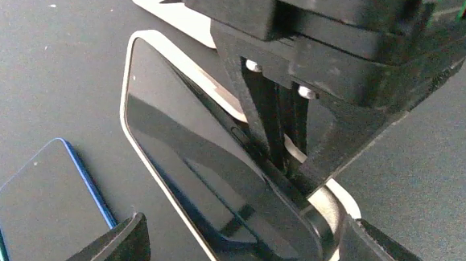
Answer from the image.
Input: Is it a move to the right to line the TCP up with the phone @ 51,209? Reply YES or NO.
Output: NO.
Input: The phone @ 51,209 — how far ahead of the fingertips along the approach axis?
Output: 9.6 cm.
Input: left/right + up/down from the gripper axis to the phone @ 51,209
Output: Left: 13.4 cm / down: 7.4 cm.
